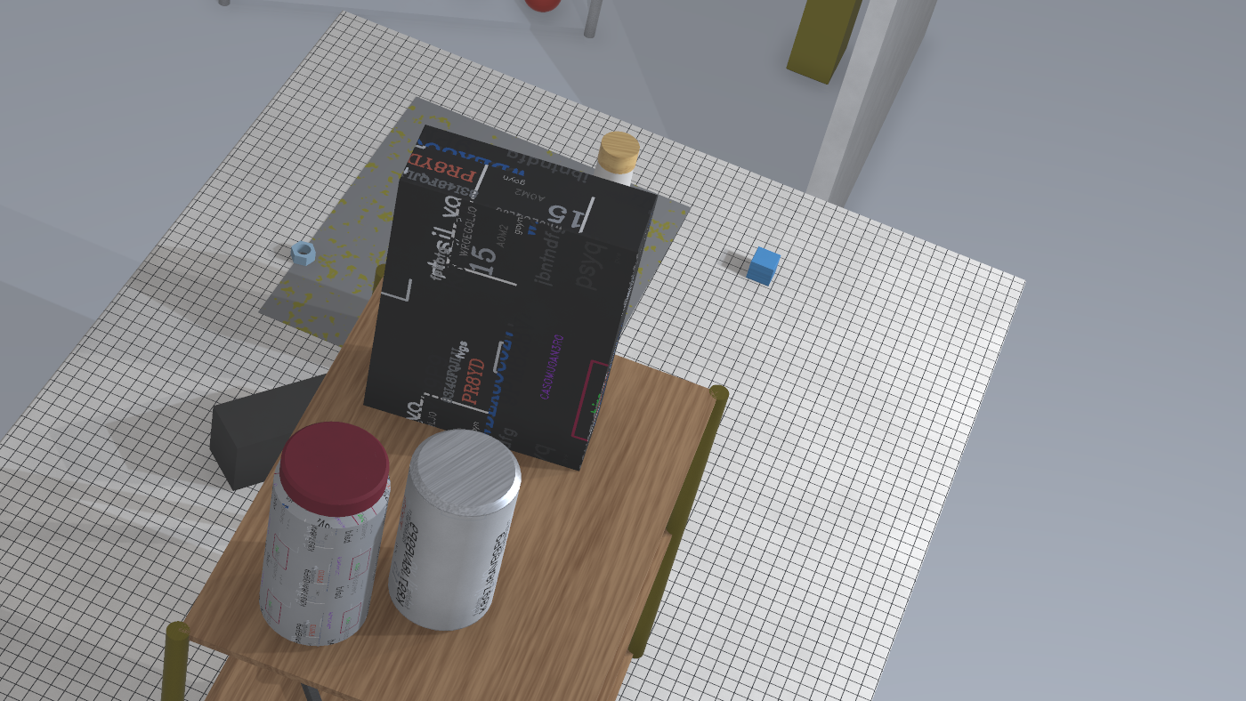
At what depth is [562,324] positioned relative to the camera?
57.25 inches

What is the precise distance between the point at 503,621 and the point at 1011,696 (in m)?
1.718

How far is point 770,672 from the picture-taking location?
185.3cm

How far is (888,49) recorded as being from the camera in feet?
10.300

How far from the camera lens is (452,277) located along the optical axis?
1448mm

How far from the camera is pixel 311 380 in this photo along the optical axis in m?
1.900

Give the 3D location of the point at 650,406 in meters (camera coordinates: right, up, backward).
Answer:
(0.019, -0.038, -1.599)

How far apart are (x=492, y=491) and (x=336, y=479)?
95 millimetres

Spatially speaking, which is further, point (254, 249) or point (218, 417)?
point (254, 249)

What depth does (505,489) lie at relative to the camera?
136.6cm

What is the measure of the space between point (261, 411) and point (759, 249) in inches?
20.54

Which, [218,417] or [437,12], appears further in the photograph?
[437,12]

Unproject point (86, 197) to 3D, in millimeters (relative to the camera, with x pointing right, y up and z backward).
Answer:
(-768, 220, -3344)

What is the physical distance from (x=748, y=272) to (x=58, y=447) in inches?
25.54

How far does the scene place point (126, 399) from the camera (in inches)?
75.56

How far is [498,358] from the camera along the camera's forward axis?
148.9cm

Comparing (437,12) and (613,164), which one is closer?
(613,164)
